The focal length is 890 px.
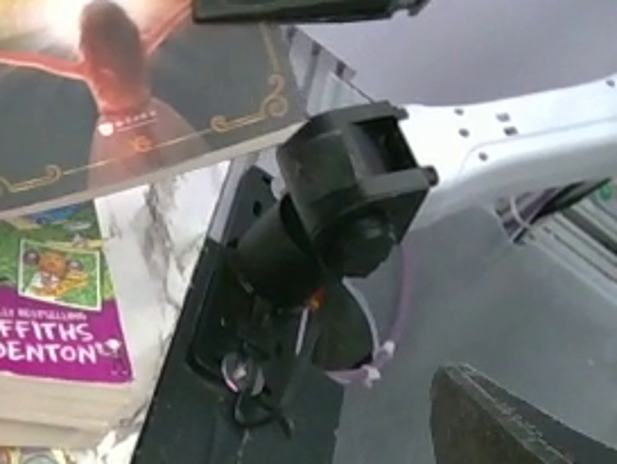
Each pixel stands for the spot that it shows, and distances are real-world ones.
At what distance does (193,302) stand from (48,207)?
0.221 metres

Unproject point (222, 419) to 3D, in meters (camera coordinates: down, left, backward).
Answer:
(0.112, 0.052, -0.524)

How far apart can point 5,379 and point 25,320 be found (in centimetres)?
3.4

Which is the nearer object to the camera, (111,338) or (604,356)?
(111,338)

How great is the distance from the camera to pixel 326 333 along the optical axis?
62.7 centimetres

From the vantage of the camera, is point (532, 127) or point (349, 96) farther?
point (349, 96)

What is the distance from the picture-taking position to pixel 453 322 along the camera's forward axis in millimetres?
739

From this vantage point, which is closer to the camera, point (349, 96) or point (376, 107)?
point (376, 107)

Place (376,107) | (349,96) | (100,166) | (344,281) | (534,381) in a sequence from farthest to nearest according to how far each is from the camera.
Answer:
(349,96) → (534,381) → (344,281) → (376,107) → (100,166)

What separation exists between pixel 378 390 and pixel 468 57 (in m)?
0.356

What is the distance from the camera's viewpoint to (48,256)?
0.406 metres

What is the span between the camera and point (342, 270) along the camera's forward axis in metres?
0.535

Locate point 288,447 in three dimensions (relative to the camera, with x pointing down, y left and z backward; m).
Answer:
(0.133, 0.013, -0.544)

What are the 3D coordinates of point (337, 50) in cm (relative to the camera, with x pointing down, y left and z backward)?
(-16.9, -2.5, -84.9)

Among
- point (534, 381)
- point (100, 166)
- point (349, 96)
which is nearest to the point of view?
point (100, 166)

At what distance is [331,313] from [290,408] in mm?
101

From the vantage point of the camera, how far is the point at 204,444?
0.506 metres

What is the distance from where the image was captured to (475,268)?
0.813 meters

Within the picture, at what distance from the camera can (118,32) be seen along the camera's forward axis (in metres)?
0.369

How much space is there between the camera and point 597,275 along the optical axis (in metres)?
0.959

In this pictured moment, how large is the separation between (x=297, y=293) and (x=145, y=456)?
15.7 centimetres

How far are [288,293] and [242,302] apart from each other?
0.030m

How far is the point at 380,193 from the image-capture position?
1.647 feet
